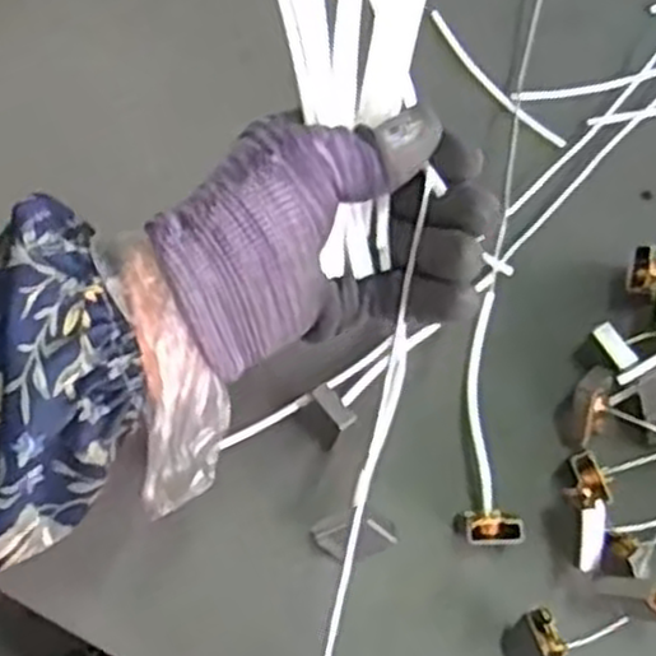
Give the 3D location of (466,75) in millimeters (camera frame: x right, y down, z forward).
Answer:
(90, -164, 621)

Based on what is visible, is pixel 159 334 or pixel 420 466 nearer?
pixel 159 334

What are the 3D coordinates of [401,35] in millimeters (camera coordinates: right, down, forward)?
(28, -112, 364)

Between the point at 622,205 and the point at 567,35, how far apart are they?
12.6 centimetres

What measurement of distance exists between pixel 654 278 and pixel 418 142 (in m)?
0.24

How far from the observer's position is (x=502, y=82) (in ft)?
2.04

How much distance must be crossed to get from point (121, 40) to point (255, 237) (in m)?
0.41

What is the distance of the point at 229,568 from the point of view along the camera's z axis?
51.0 cm

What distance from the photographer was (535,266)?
1.833ft

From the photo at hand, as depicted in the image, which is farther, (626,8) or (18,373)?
(626,8)

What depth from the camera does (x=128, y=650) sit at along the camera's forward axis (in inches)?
19.71

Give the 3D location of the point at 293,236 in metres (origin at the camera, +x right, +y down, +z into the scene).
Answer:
(-0.012, -0.032, 0.327)

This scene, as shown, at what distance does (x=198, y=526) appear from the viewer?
51.5 centimetres

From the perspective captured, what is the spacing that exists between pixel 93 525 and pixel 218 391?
0.21m

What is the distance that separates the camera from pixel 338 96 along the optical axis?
14.65 inches

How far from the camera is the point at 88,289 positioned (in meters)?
0.31

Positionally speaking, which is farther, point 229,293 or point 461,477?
point 461,477

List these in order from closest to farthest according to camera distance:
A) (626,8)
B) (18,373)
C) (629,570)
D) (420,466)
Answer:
(18,373)
(629,570)
(420,466)
(626,8)

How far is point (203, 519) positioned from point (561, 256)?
0.840ft

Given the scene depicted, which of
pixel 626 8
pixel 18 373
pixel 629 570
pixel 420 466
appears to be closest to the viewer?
pixel 18 373

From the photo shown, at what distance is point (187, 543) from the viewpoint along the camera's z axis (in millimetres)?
513

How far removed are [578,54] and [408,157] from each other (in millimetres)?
324

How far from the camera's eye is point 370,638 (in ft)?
1.62
